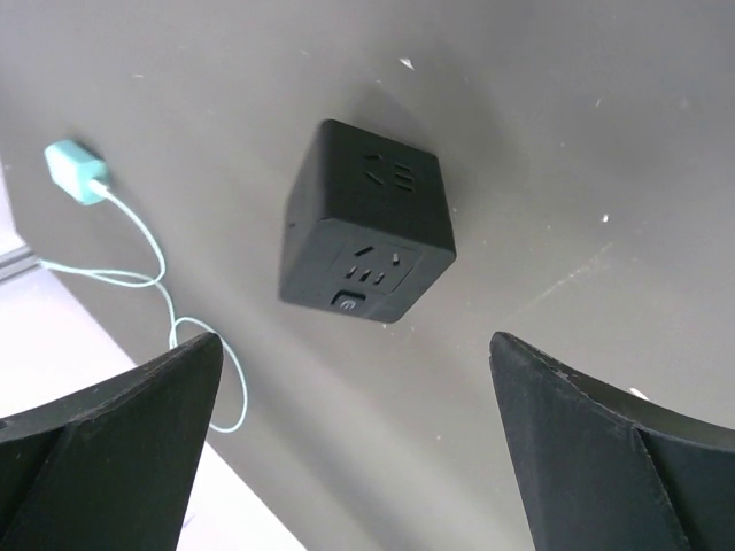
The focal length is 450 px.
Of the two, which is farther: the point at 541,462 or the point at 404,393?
the point at 404,393

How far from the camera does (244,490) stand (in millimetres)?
676

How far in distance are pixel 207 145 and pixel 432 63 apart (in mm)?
179

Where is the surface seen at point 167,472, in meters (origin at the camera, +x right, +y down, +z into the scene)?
(-0.048, 0.046, 0.107)

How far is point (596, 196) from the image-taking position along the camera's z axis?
179mm

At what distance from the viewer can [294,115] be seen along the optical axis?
0.813 feet

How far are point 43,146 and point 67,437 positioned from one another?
51.5 cm

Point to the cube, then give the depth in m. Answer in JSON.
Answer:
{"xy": [368, 224], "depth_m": 0.163}

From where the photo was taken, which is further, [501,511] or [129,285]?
[129,285]

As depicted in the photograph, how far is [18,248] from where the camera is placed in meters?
0.692

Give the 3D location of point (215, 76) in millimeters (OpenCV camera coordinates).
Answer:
(-92, -122, 269)

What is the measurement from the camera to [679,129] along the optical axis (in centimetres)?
15.3

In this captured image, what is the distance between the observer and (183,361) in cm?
11.6

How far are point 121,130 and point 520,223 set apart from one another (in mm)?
325

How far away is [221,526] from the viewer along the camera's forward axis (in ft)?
2.106

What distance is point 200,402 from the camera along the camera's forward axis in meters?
0.128

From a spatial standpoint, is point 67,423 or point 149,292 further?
point 149,292

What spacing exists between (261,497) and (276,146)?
51.4 cm
